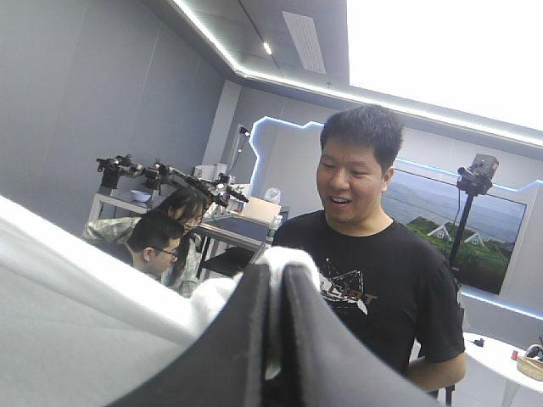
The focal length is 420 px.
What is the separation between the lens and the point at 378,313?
872mm

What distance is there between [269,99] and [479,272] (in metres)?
3.39

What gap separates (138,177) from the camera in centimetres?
332.8

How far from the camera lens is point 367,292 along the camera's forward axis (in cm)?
88.2

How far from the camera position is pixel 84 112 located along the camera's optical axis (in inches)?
133.55

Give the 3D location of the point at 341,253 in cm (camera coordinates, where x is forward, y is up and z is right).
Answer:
(91.9, -15.3, 15.5)

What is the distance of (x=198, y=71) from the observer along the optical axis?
5.06m

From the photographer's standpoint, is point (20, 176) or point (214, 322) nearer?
point (214, 322)

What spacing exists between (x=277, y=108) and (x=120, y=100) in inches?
99.08

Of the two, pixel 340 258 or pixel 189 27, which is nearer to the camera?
pixel 340 258

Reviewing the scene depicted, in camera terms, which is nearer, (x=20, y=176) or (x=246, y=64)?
(x=20, y=176)

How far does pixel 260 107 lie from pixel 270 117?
0.729 feet

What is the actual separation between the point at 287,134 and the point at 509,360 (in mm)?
3986

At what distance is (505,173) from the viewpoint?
14.641 feet

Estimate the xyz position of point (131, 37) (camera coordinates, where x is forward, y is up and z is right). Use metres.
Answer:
(3.661, 1.266, -1.214)

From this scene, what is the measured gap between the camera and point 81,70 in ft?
10.57

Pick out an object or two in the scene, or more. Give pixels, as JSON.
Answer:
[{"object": "white sheet", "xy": [77, 298]}]

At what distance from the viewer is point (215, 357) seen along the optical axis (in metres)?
0.07
